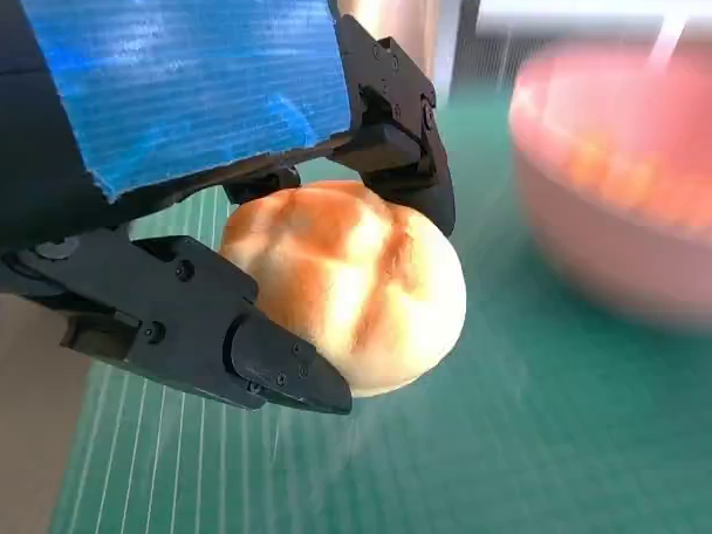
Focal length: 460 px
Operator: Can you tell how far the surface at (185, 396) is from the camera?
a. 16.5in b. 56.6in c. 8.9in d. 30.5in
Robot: c. 8.9in
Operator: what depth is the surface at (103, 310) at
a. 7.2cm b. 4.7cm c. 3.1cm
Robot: a. 7.2cm
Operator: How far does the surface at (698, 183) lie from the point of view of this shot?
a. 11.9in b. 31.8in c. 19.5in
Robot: a. 11.9in
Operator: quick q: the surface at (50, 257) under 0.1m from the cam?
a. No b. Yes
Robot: b. Yes
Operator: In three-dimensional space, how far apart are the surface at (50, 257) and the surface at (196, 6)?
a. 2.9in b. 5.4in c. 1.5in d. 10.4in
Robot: c. 1.5in
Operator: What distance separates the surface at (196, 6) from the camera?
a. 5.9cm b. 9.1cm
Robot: a. 5.9cm
